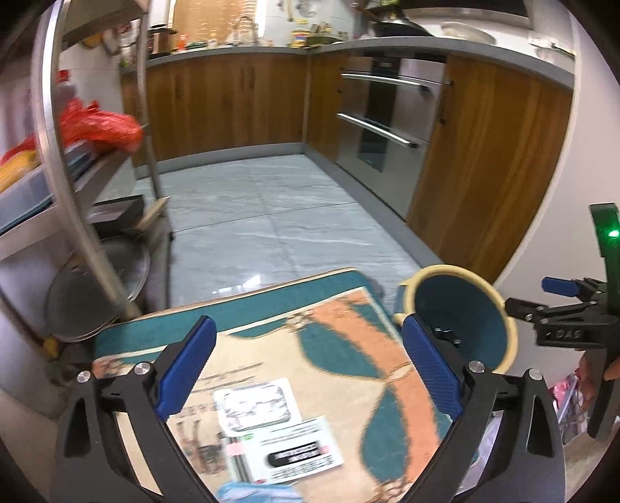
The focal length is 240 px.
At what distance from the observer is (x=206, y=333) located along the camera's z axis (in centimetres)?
9.7

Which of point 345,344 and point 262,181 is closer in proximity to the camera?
point 345,344

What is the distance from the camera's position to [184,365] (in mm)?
74

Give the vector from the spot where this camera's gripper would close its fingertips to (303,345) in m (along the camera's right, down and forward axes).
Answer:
(-0.005, 0.099, 0.200)

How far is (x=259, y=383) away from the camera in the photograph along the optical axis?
282 millimetres

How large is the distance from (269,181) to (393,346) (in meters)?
1.13

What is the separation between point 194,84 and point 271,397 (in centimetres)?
155.1

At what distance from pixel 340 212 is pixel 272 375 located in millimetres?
866

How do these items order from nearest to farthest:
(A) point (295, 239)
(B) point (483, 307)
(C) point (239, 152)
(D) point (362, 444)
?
(D) point (362, 444)
(B) point (483, 307)
(A) point (295, 239)
(C) point (239, 152)

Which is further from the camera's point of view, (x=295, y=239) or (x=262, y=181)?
(x=262, y=181)

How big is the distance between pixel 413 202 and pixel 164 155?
1.46 meters

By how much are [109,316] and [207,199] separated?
86.7 cm

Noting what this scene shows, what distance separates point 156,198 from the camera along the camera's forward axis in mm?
708

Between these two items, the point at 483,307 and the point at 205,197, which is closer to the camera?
the point at 483,307

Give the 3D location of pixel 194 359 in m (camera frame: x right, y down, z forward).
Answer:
(-0.046, 0.043, 0.082)

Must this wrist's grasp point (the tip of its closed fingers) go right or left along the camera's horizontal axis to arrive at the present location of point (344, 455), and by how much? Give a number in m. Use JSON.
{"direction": "right", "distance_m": 0.045}

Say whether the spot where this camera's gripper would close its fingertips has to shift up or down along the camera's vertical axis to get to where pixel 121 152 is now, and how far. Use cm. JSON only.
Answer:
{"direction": "up", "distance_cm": 23.7}

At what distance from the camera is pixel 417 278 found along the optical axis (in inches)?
15.94

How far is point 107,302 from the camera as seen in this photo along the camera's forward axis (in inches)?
13.27

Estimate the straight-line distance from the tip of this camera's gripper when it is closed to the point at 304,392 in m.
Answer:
0.21

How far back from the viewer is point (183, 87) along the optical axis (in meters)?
1.02

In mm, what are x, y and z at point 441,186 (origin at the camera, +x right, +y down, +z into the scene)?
(417, -211, 638)

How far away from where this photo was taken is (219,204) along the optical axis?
104.8 cm

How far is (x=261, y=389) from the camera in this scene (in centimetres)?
27.4

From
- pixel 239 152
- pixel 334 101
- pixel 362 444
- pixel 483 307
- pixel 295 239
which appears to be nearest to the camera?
pixel 362 444

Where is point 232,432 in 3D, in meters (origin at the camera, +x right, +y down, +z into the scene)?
(-0.090, 0.215, 0.217)

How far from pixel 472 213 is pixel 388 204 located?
395 mm
